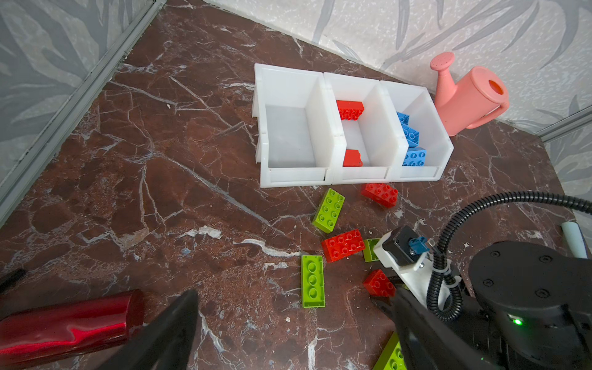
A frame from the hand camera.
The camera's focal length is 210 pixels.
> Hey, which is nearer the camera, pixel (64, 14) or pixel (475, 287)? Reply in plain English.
The nearer to the camera, of pixel (64, 14) and pixel (475, 287), is pixel (475, 287).
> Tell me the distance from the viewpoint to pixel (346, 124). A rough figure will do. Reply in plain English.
Judging by eye, pixel (346, 124) is 45cm from the camera.
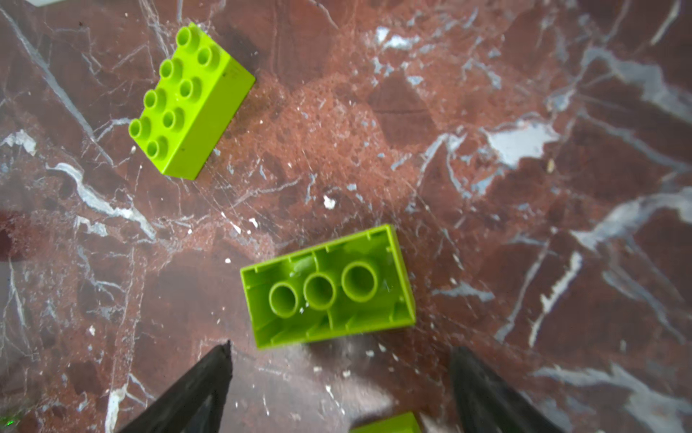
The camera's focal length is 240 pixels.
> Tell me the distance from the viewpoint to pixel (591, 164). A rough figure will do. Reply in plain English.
Judging by eye, pixel (591, 164) is 8cm from the camera.
